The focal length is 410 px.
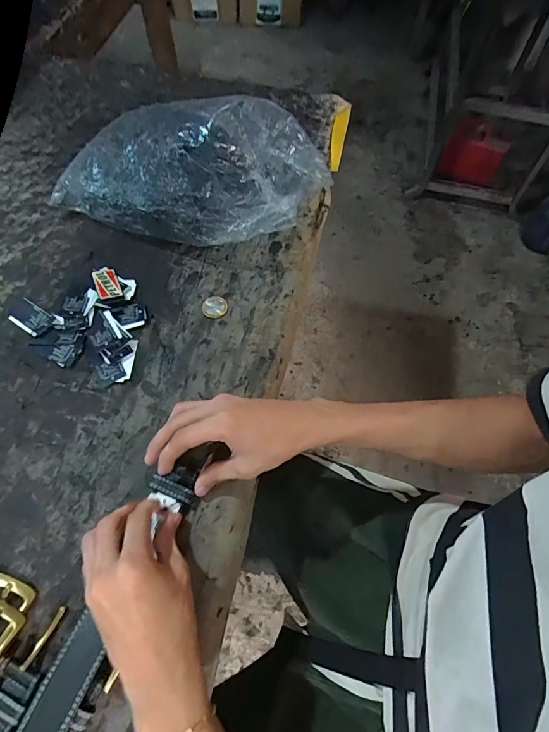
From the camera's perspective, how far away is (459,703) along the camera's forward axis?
0.304 meters

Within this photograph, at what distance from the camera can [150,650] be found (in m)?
0.276

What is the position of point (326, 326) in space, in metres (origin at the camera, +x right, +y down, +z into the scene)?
(0.175, -0.134, 1.388)

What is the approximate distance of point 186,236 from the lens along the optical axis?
48.2 centimetres

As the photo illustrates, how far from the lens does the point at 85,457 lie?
401 mm

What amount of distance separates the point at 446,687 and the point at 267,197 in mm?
477

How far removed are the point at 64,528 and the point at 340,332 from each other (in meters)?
1.120

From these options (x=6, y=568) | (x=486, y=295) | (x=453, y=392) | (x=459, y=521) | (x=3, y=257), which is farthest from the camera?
(x=486, y=295)

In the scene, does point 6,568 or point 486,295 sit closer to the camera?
point 6,568

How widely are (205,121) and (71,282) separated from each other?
23.9 cm

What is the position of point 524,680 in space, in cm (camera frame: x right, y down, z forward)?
(17.5, 22.0, 28.5)

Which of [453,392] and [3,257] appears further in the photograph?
[453,392]

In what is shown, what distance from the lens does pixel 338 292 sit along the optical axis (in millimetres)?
1417

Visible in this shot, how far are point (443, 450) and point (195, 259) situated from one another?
35.6 cm

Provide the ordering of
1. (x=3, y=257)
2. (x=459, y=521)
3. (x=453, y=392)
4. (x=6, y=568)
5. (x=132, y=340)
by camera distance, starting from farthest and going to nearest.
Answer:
1. (x=453, y=392)
2. (x=3, y=257)
3. (x=132, y=340)
4. (x=459, y=521)
5. (x=6, y=568)

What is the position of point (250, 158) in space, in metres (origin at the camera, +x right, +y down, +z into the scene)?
(-0.026, -0.224, 0.442)

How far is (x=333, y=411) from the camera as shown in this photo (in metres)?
0.379

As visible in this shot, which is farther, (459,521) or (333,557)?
(333,557)

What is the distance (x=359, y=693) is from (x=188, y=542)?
21.3 cm

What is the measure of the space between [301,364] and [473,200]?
3.331ft

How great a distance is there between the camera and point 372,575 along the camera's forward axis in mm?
421

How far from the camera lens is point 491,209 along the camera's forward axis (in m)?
1.666

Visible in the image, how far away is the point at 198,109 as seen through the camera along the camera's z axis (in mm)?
433
